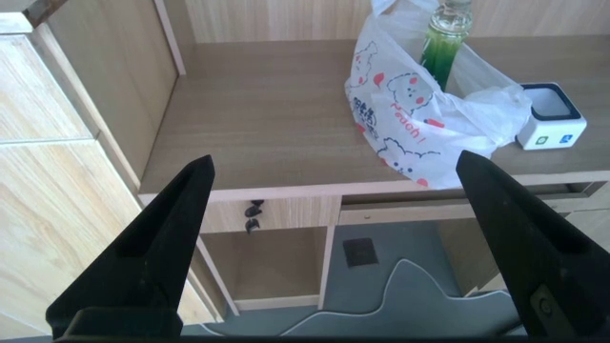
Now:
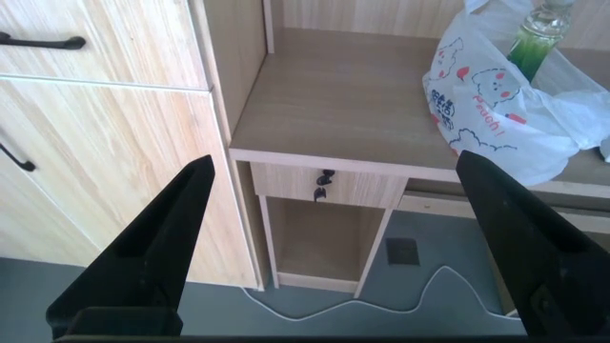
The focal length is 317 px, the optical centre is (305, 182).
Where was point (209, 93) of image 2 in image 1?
[95, 141]
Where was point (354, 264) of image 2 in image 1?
[312, 278]
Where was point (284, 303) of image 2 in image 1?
[247, 330]
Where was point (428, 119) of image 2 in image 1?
[354, 128]
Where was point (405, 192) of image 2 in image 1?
[342, 208]
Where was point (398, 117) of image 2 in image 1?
[324, 131]
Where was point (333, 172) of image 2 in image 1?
[261, 202]
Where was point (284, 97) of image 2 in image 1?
[198, 125]
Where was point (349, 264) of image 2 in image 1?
[307, 278]
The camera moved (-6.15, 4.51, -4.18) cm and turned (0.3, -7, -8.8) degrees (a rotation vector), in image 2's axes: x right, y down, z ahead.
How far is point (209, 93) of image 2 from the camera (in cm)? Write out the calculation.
Same point in image 1: (95, 141)
Lens distortion: small
Without the rotation = (95, 141) rotated by (-0.3, 7, 8.8) degrees = (155, 119)
Parallax in x = 155 - 209 = -54 px
Pixels from centre = 155 - 305 = -150 px
Depth = (focal length × move right - pixels from centre × move ahead) / parallax = (317 × (-6.15) - (-150) × (-4.18)) / (-54) = (-1949.55 - 627) / (-54) = -2576.55 / (-54) = 47.7 cm
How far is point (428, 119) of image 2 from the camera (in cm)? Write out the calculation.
Same point in image 1: (354, 128)
Lens distortion: small
Without the rotation = (354, 128) rotated by (-0.3, 7, 8.8) degrees = (402, 140)
Parallax in x = 402 - 428 = -26 px
Pixels from centre = 402 - 305 = 97 px
Depth = (focal length × move right - pixels from centre × move ahead) / parallax = (317 × (-6.15) - 97 × (-4.18)) / (-26) = (-1949.55 - (-405.46)) / (-26) = -1544.09 / (-26) = 59.4 cm
